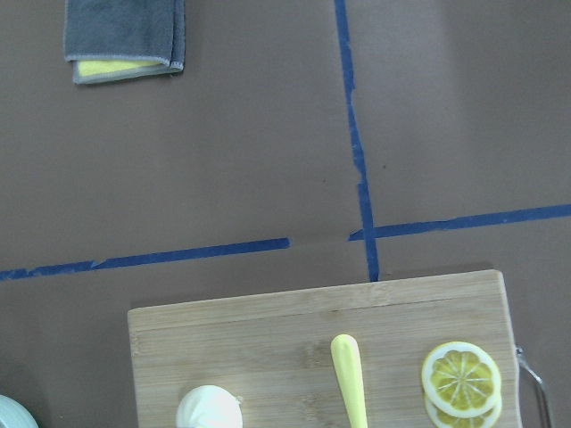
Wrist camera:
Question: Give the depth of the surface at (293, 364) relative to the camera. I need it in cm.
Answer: 35.8 centimetres

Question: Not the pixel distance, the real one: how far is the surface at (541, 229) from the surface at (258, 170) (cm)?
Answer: 25.0 centimetres

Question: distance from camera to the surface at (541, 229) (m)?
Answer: 0.346 metres

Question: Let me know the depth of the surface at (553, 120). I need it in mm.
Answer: 349 millimetres

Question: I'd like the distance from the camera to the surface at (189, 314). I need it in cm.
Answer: 37.7 centimetres

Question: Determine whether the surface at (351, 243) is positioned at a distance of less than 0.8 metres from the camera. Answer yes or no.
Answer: yes

